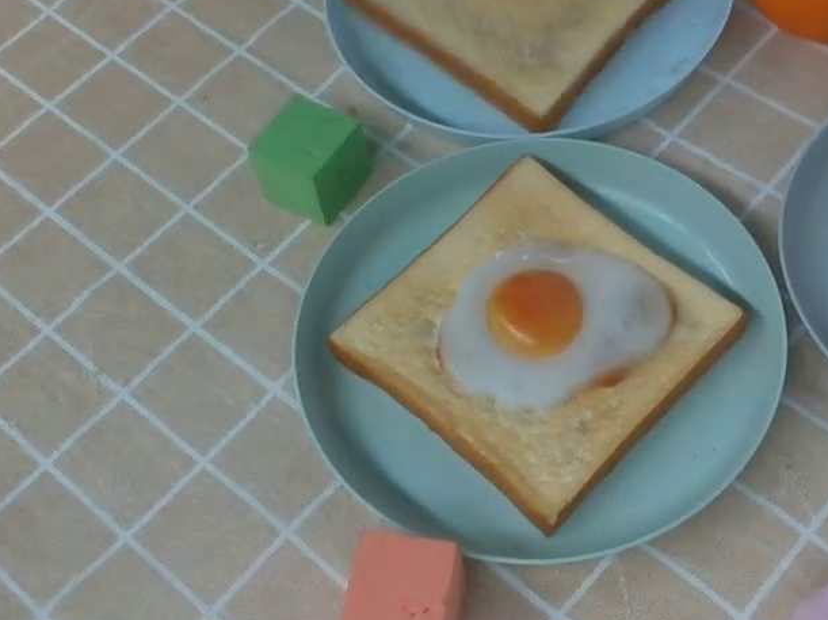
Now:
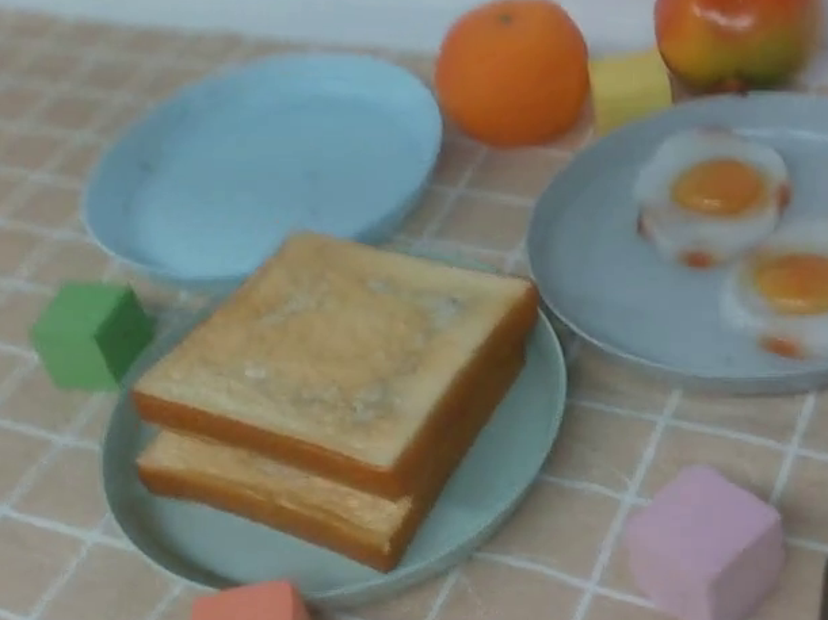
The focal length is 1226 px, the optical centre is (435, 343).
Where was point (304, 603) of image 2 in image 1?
[463, 562]
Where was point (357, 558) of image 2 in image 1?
[521, 509]
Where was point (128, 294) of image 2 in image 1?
[352, 127]
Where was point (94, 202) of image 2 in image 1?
out of view
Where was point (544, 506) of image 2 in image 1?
[719, 512]
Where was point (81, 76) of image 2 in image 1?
out of view
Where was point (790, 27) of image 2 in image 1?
out of view
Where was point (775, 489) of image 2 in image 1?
out of view
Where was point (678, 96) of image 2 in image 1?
out of view
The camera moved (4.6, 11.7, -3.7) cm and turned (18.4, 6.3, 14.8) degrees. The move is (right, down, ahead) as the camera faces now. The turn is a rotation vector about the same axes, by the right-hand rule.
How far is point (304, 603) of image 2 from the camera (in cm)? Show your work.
In image 1: (463, 562)
Lens distortion: small
Without the rotation = (463, 562) rotated by (-18.4, -6.3, -14.8) degrees = (441, 1007)
Shift in y = 1007 − 603 = 404 px
Pixels from centre = 1007 − 343 = 664 px
Depth = (focal length × move down − pixels from centre × move ahead) / shift = (1226 × 11.7 − 664 × (-3.7)) / 404 = (14344.2 − (-2456.8)) / 404 = 16801 / 404 = 41.6 cm
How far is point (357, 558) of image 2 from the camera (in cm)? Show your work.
In image 1: (521, 509)
Lens distortion: small
Without the rotation = (521, 509) rotated by (-18.4, -6.3, -14.8) degrees = (486, 925)
Shift in y = 925 − 558 = 367 px
Pixels from centre = 925 − 343 = 582 px
Depth = (focal length × move down − pixels from centre × move ahead) / shift = (1226 × 11.7 − 582 × (-3.7)) / 367 = (14344.2 − (-2153.4)) / 367 = 16497.6 / 367 = 45.0 cm
